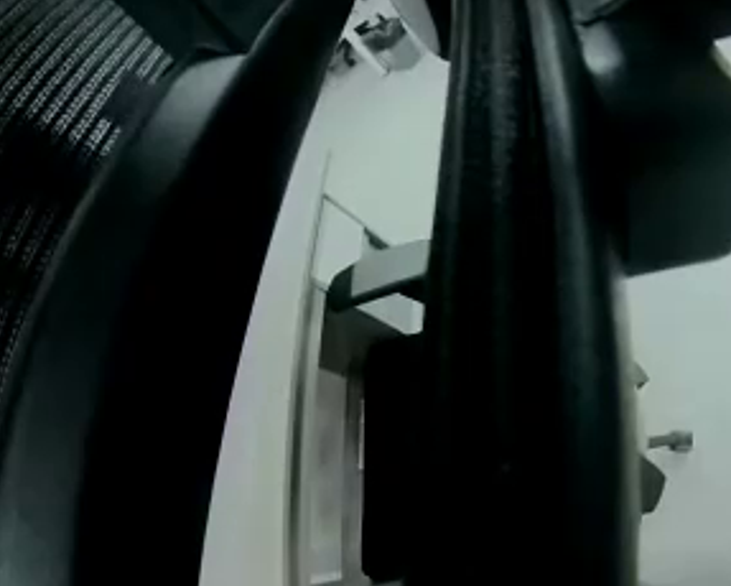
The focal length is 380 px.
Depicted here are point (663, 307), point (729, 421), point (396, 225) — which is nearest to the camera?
point (729, 421)

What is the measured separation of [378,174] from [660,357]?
158.6 centimetres

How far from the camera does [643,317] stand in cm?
87.9

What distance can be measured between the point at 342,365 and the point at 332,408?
0.125m

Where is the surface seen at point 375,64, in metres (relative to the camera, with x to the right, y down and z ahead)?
(0.000, -1.547, 2.591)

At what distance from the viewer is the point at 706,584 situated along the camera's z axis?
47.1cm

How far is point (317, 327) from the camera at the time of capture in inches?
29.89

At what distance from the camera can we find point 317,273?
79.1cm

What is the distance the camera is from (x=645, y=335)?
2.794 feet

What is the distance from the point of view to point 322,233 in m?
0.842

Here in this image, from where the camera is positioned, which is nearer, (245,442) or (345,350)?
(245,442)

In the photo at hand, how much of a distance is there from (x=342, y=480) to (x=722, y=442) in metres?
1.010

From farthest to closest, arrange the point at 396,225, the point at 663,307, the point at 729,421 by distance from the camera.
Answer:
the point at 396,225 → the point at 663,307 → the point at 729,421

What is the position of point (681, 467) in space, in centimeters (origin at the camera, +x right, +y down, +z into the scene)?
(73.6, 39.6, 64.2)

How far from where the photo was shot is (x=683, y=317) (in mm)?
798

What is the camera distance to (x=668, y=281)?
86.9 cm

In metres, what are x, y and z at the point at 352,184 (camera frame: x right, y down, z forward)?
(-0.078, -0.575, 2.134)

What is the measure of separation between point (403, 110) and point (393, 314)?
166.8 centimetres

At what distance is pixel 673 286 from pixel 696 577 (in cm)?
78.3

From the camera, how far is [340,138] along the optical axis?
2581 millimetres

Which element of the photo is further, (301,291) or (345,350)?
(345,350)

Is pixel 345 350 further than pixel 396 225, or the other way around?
pixel 396 225

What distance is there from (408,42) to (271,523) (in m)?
2.670
